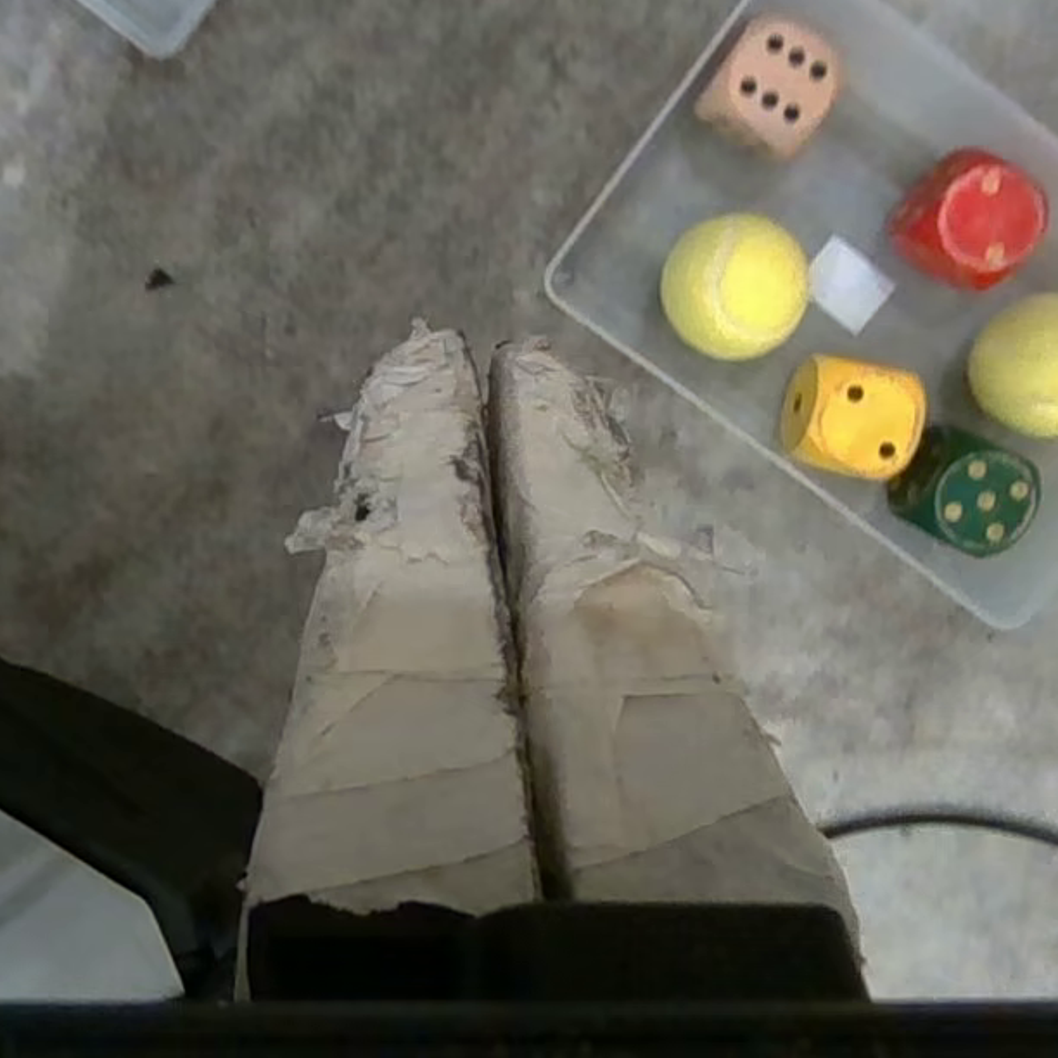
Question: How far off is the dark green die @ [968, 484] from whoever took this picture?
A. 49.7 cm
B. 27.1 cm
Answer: A. 49.7 cm

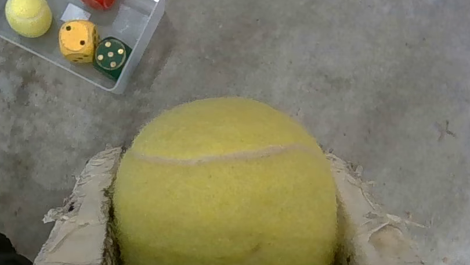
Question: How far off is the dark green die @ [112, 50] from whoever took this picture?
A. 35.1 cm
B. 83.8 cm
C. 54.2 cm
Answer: C. 54.2 cm

